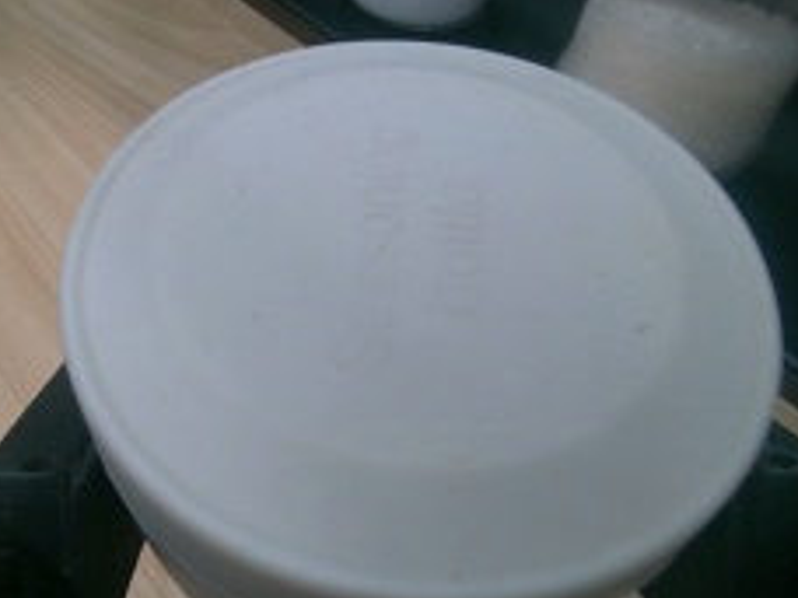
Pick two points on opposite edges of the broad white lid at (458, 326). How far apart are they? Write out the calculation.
Real size ≈ 6.0 cm
Endpoints: (64, 326), (775, 326)
Size in the image = 775 − 64 = 711 px
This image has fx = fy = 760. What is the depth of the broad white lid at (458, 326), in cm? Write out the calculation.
Distance from the camera = focal length × real size ÷ size in the image = 760 × 6.0 ÷ 711 = 6.4 cm
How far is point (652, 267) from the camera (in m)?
0.067
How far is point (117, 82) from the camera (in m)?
0.270
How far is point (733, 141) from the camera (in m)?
0.206
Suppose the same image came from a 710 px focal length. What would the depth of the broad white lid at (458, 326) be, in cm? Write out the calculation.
Distance from the camera = focal length × real size ÷ size in the image = 710 × 6.0 ÷ 711 = 6.0 cm
